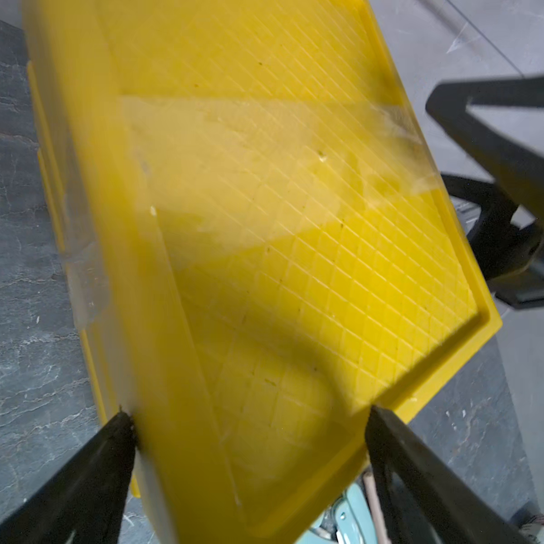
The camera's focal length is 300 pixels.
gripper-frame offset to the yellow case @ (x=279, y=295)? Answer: right: 0.3 inches, then up: 1.3 inches, then forward: 0.9 inches
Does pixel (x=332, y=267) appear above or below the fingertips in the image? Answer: above
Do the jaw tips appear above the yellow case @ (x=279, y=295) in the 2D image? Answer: no
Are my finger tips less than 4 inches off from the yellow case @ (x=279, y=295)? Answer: yes
